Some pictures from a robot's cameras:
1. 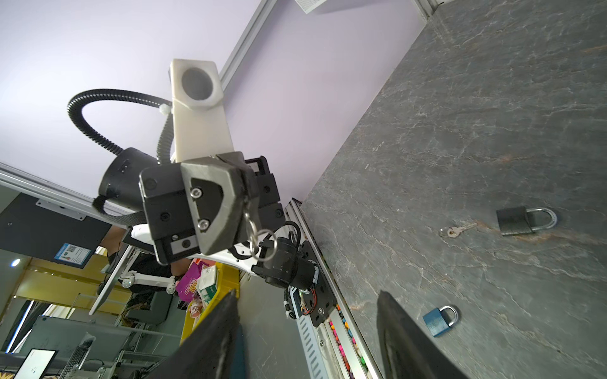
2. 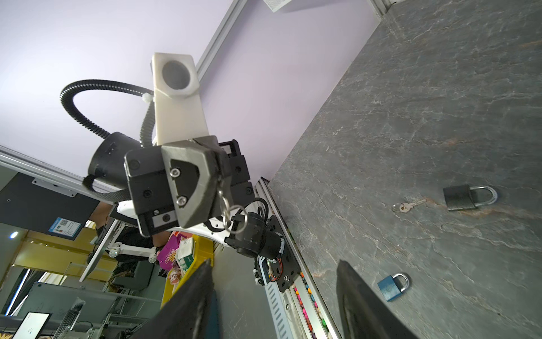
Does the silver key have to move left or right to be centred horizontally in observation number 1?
left
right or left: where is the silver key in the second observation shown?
right
